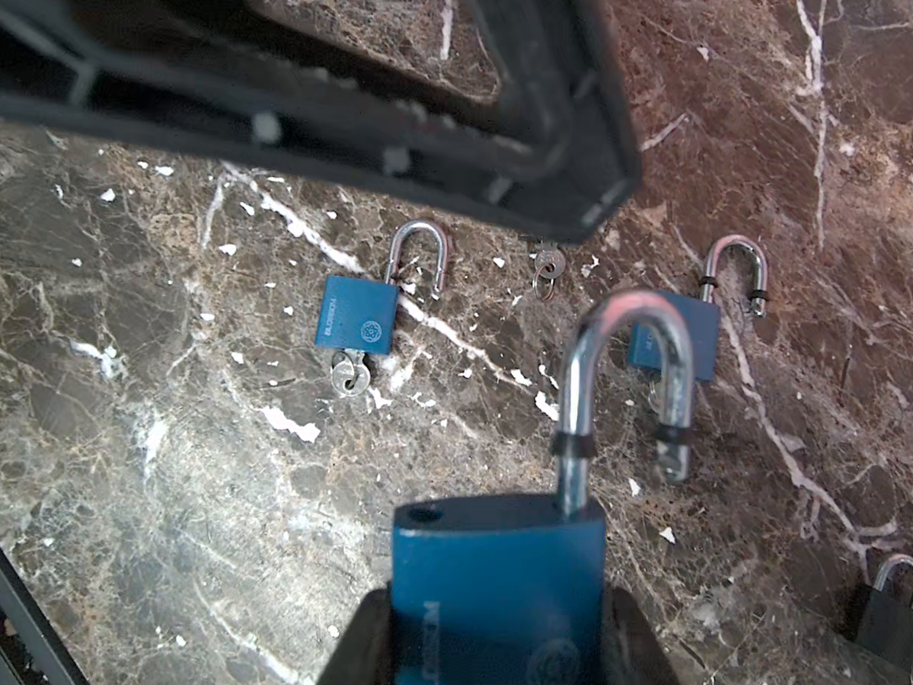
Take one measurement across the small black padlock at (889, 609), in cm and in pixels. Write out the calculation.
Actual span ≈ 5.2 cm
Edges: (877, 655), (905, 554)
Span in pixels = √((905 − 877)² + (655 − 554)²) = 105 px
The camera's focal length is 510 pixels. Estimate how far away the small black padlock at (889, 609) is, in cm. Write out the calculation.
Depth = focal length × actual span ÷ span in pixels = 510 × 5.2 ÷ 105 = 25.3 cm
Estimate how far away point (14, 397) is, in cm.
25.7
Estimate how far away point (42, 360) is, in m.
0.26
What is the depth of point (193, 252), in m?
0.27
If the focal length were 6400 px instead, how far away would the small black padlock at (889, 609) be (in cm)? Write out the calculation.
Depth = focal length × actual span ÷ span in pixels = 6400 × 5.2 ÷ 105 = 317.0 cm
